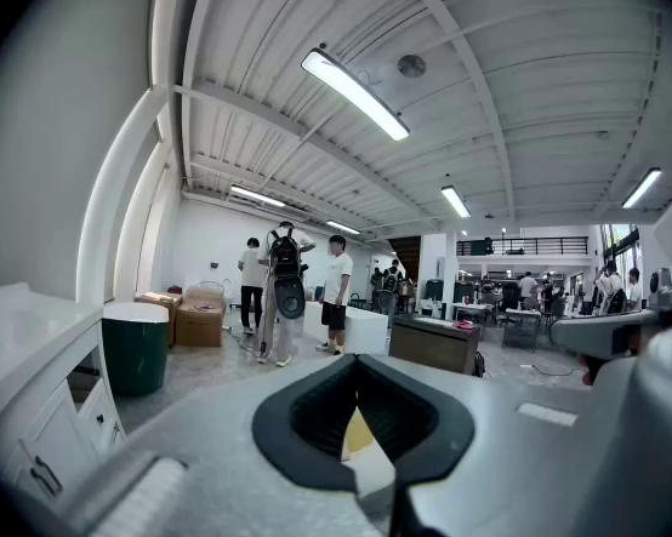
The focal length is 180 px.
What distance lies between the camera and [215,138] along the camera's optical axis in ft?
6.823

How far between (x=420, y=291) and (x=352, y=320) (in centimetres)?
294.5

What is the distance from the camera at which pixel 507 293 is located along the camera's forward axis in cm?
360.0

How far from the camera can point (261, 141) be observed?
2.186 meters

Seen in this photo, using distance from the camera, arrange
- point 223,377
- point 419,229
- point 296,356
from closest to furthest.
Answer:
1. point 223,377
2. point 296,356
3. point 419,229

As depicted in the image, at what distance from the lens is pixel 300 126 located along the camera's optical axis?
1842 millimetres

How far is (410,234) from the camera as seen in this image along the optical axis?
4.582 m

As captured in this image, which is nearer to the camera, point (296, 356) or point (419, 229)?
point (296, 356)

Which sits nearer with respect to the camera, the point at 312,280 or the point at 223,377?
the point at 223,377

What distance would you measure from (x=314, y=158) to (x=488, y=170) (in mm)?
2531

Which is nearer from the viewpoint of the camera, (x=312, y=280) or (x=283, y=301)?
(x=283, y=301)

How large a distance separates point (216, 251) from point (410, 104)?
4.418 m

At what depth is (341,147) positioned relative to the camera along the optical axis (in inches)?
86.36

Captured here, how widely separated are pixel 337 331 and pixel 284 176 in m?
2.802

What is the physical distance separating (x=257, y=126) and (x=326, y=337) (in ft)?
10.146

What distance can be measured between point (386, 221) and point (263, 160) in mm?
3259

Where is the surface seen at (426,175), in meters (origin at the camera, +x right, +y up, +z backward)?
(1.368, 1.446, -2.424)

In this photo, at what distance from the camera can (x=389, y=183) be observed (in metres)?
2.876

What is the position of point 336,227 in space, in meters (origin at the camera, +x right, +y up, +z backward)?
(0.009, 1.145, -4.985)

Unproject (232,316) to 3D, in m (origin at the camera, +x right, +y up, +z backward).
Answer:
(-2.072, -0.961, -3.354)

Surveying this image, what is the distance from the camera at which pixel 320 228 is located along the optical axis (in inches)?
190.15

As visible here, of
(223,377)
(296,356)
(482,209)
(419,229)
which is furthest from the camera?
(419,229)

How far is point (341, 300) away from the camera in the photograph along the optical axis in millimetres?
2181
